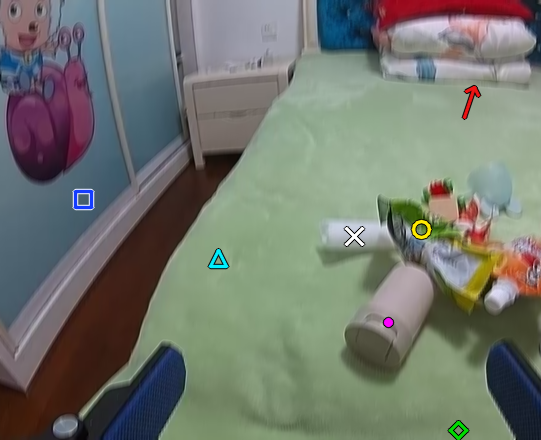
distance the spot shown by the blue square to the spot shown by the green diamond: 132 cm.
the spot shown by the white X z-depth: 39 cm.
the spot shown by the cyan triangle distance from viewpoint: 41 cm.
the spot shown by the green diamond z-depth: 21 cm.
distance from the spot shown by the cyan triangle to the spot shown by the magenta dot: 22 cm.
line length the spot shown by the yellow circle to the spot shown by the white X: 9 cm.
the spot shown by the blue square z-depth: 123 cm.
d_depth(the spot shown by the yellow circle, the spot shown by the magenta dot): 5 cm.
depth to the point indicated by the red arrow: 123 cm.
